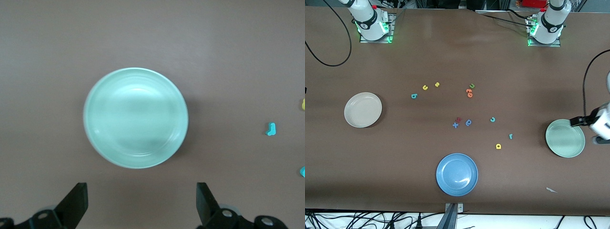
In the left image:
How far must the end effector move forward until its tips are level with the green plate at (136,117)? (Unit: centimetres) Digits only.
=> 21.1
How far left or right of the fingertips is the green plate at (136,117)? (Unit: centimetres) Digits only. Use signs: + is right.
=> -2.6
